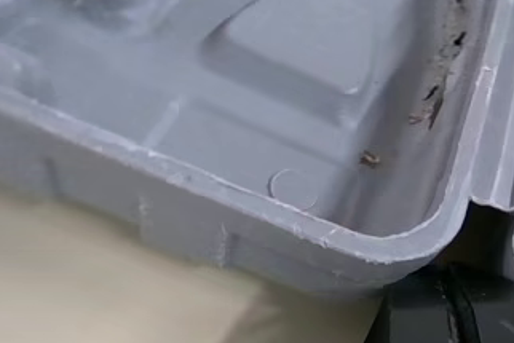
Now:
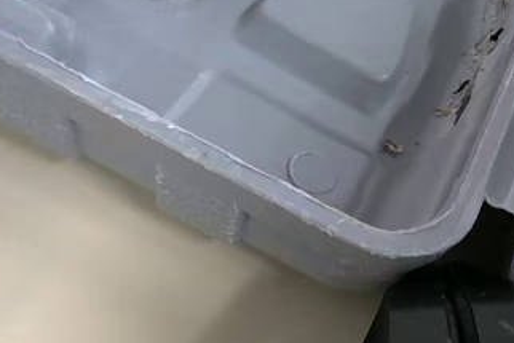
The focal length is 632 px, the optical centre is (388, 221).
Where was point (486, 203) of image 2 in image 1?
moved
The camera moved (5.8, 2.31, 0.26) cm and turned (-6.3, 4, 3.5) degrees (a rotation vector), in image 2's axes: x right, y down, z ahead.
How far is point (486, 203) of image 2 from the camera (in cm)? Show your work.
Match in image 1: it moved, so can't triangulate
Depth ≈ 8.6 cm
